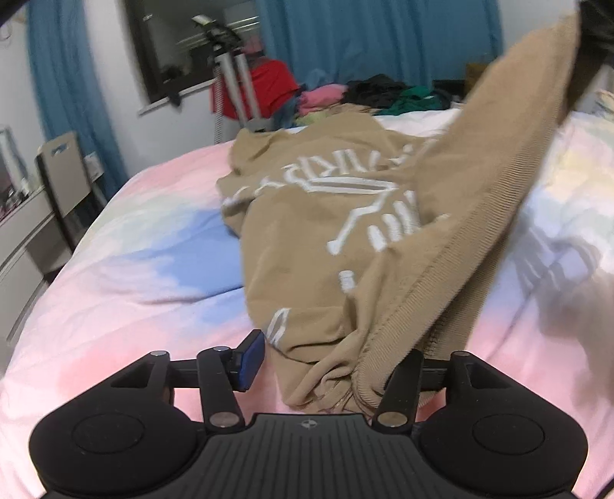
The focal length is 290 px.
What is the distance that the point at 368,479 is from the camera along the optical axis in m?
0.04

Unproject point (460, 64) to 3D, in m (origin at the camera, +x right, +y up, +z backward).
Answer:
(0.970, 1.317, -1.305)

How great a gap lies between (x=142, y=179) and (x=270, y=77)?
0.88 meters

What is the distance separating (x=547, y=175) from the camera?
309 millimetres

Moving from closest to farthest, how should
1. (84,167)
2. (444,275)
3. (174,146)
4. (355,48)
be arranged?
(444,275) < (84,167) < (355,48) < (174,146)

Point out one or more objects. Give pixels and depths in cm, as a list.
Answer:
- bed [154,269]: 27.2 cm

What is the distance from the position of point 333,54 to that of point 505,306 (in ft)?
5.30

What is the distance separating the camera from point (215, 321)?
7.89 inches

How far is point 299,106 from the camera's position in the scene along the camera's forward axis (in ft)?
4.08

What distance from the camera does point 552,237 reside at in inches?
8.46

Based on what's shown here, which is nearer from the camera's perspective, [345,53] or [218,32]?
[218,32]

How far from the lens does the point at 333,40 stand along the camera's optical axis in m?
1.19

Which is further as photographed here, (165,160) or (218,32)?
(165,160)

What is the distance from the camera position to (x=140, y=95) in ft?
4.12

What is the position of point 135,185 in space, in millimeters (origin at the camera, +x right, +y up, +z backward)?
(-376, 176, -509)

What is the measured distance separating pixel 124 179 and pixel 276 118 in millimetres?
1073

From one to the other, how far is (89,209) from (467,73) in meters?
2.36

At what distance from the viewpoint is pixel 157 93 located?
1.33 metres
